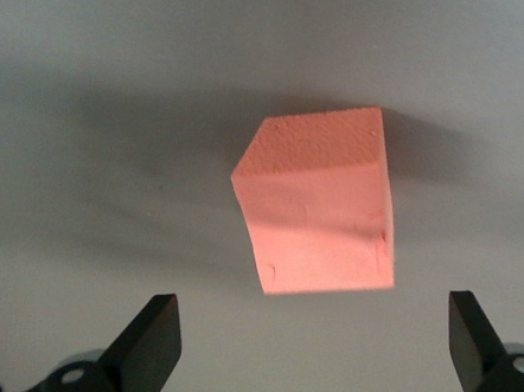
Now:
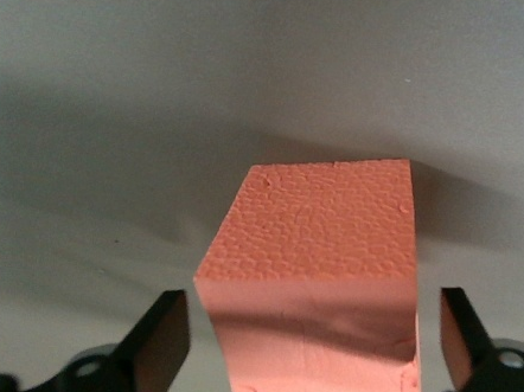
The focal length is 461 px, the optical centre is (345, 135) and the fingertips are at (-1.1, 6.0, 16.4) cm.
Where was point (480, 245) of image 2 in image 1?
[451, 182]
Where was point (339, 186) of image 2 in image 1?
[329, 124]
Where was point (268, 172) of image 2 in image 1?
[277, 120]
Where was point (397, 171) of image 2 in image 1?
[372, 113]
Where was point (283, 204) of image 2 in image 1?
[289, 136]
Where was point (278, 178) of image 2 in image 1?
[285, 123]
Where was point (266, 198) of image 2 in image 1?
[276, 134]
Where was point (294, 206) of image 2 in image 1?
[297, 137]
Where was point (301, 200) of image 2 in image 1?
[302, 134]
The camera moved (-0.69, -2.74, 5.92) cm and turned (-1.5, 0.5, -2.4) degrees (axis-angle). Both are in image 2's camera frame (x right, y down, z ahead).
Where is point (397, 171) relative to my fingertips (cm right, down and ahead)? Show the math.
Match in image 1: (372, 113)
Lens distortion: small
Corrected for the turn = (372, 113) rotated by (1.5, -0.5, 2.4) degrees = (369, 102)
Shift in y = 102 - 171 = -69 px
Pixels from centre = 102 - 135 = -33 px
Depth = (focal length * move down - pixels from centre * move ahead) / shift = (461 * (-2.74) - (-33) * 5.92) / (-69) = (-1263.14 - (-195.36)) / (-69) = -1067.78 / (-69) = 15.5 cm
Right of the camera = (x - centre x) * depth / focal length = (397 - 345) * 15.5 / 461 = 1.7 cm
Down from the camera = (y - centre y) * depth / focal length = (171 - 135) * 15.5 / 461 = 1.2 cm
Offset = (right, down, depth) - fingertips = (1.7, 1.2, 15.5) - (-1.1, 6.0, 16.4) = (2.8, -4.8, -0.9) cm
Between the fingers? no
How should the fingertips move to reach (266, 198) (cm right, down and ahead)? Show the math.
Match in image 1: (276, 134)
Lens distortion: small
Corrected for the turn = (276, 134) rotated by (1.5, -0.5, 2.4) degrees = (272, 119)
Shift in y = 119 - 198 = -79 px
Pixels from centre = 119 - 135 = -16 px
Depth = (focal length * move down - pixels from centre * move ahead) / shift = (461 * (-2.74) - (-16) * 5.92) / (-79) = (-1263.14 - (-94.72)) / (-79) = -1168.42 / (-79) = 14.8 cm
Right of the camera = (x - centre x) * depth / focal length = (266 - 345) * 14.8 / 461 = -2.5 cm
Down from the camera = (y - centre y) * depth / focal length = (198 - 135) * 14.8 / 461 = 2.0 cm
Offset = (right, down, depth) - fingertips = (-2.5, 2.0, 14.8) - (-1.1, 6.0, 16.4) = (-1.4, -4.0, -1.6) cm
Between the fingers? no
